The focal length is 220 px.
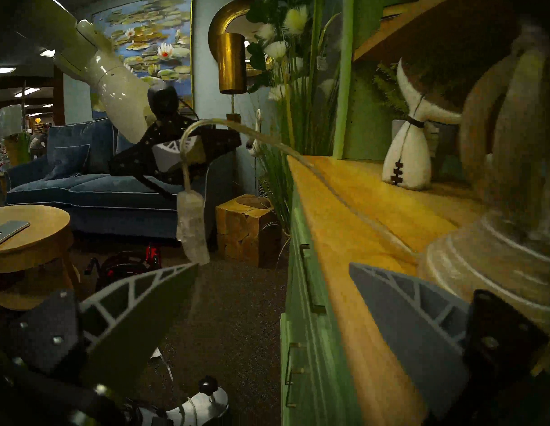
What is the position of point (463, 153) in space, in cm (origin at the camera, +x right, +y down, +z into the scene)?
(12.6, -3.9, 12.9)

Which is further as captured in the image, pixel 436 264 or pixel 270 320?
pixel 270 320

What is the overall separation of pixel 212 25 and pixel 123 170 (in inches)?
90.47

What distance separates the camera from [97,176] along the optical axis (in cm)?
170.3

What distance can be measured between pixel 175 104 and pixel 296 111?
0.921 metres

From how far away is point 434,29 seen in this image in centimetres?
29.7

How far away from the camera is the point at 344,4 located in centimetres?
54.0

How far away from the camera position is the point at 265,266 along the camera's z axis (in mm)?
1464

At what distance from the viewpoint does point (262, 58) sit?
5.514ft

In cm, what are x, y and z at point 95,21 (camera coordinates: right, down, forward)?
(-196.0, -208.1, 167.0)

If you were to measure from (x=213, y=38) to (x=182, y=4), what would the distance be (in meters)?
0.532

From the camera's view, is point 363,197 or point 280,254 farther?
point 280,254

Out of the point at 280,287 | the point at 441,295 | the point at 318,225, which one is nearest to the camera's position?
the point at 441,295

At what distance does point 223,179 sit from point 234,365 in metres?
1.328

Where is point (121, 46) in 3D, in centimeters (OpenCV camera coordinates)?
(-160.2, -172.4, 183.3)

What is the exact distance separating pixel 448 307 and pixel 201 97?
2.479m

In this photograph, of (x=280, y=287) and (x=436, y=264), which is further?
(x=280, y=287)

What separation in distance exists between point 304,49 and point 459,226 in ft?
3.651

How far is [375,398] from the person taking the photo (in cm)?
7.8

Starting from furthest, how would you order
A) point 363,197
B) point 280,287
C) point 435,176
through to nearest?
point 280,287 → point 435,176 → point 363,197

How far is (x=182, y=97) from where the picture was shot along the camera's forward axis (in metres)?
2.080

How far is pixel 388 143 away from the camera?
666mm

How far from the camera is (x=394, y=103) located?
459mm
